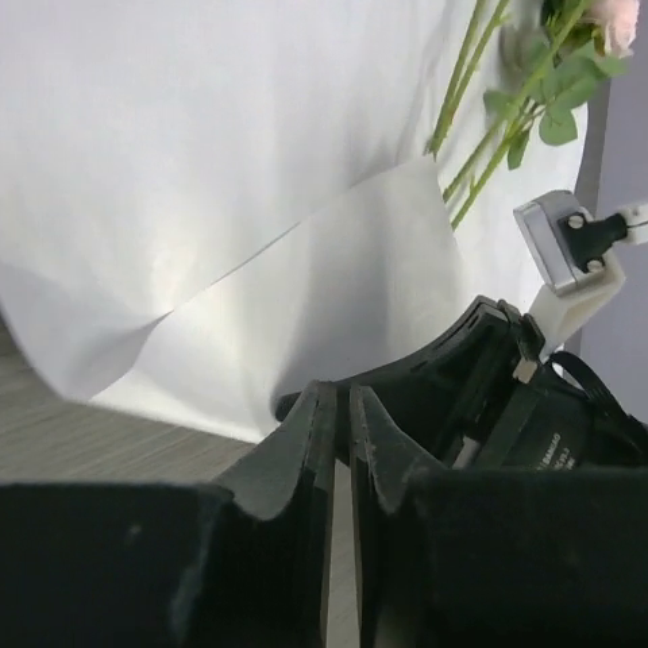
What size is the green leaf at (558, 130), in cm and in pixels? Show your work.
Actual size ≈ 2.7 cm
Edge pixels: (558, 108), (558, 145)
Apparent size = 145 − 108 = 37 px
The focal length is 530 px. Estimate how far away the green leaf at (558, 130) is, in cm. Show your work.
Distance from the camera = focal length × actual size ÷ apparent size = 530 × 2.7 ÷ 37 = 38.7 cm
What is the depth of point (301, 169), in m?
0.264
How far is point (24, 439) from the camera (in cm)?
18.9
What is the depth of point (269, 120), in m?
0.244
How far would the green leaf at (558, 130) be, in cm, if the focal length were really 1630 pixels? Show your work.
Distance from the camera = focal length × actual size ÷ apparent size = 1630 × 2.7 ÷ 37 = 118.9 cm
